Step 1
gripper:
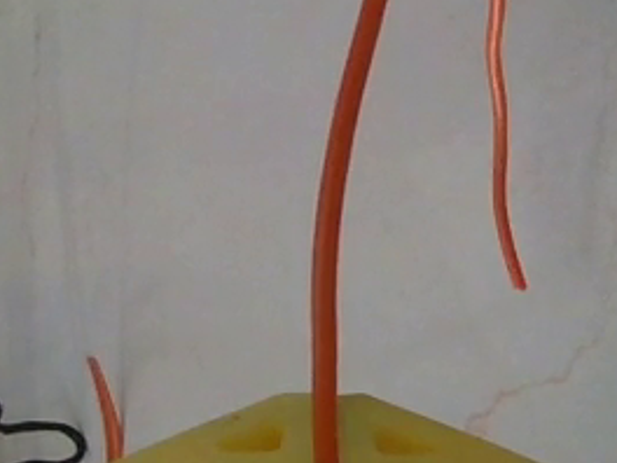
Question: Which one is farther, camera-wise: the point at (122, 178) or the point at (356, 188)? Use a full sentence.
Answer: As for the point at (122, 178) and the point at (356, 188), the farther away is the point at (122, 178).

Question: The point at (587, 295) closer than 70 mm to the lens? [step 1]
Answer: no

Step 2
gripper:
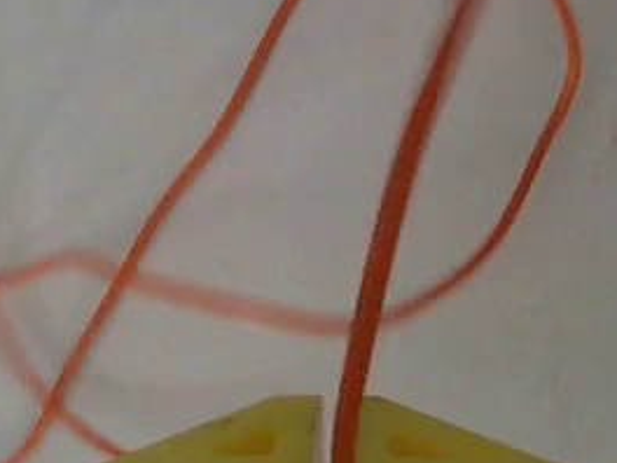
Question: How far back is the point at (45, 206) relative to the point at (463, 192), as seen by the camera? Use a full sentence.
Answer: Taking the point at (463, 192) as the reference, the point at (45, 206) is farther away by 22 mm.

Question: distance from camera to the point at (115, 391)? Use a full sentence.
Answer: The depth at the point at (115, 391) is 164 mm.

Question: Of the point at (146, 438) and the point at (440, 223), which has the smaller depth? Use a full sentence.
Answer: Of the point at (146, 438) and the point at (440, 223), the lower depth value goes to the point at (440, 223).

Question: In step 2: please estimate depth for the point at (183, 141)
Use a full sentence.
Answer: In camera coordinates, the point at (183, 141) has a depth of 150 mm.

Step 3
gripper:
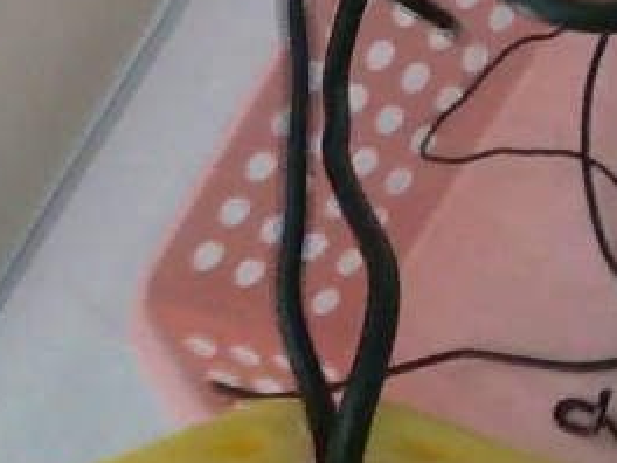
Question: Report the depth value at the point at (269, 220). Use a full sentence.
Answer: The depth at the point at (269, 220) is 267 mm.

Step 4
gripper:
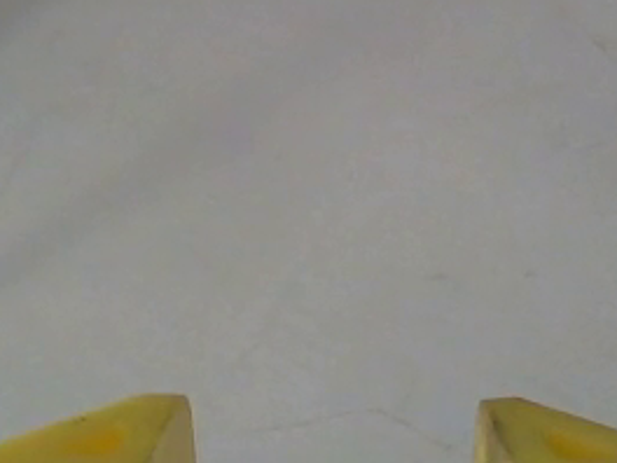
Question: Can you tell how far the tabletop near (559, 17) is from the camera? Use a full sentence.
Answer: The z-distance from the camera to the tabletop near (559, 17) is 240 mm.

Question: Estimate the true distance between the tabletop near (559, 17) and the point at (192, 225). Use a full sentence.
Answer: The distance from the tabletop near (559, 17) to the point at (192, 225) is 118 mm.

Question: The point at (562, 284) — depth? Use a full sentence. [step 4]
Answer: Relative to the camera, the point at (562, 284) sits at a depth of 213 mm.

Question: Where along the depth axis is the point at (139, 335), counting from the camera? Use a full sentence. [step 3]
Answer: The estimated depth of the point at (139, 335) from the camera is 253 mm.

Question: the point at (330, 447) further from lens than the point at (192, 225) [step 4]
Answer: no

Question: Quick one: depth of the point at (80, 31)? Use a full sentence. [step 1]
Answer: The point at (80, 31) is at a depth of 233 mm.

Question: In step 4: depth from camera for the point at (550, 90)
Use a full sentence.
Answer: The estimated depth of the point at (550, 90) from the camera is 233 mm.

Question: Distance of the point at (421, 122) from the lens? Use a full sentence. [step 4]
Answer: The depth of the point at (421, 122) is 246 mm.

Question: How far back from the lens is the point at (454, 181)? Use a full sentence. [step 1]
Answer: Along the camera's viewing axis, the point at (454, 181) is 150 mm out.

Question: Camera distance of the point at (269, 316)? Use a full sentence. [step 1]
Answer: The distance between the lens and the point at (269, 316) is 193 mm.

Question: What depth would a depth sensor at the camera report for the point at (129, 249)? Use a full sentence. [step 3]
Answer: Relative to the camera, the point at (129, 249) sits at a depth of 430 mm.

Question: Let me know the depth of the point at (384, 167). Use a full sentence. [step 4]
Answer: The image puts the point at (384, 167) at a depth of 246 mm.

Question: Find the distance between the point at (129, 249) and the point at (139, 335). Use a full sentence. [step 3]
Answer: The distance separating the point at (129, 249) and the point at (139, 335) is roughly 181 mm.

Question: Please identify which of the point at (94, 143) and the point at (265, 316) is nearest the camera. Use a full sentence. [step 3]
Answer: Comparing the point at (94, 143) with the point at (265, 316), the nearer to the camera is the point at (265, 316).

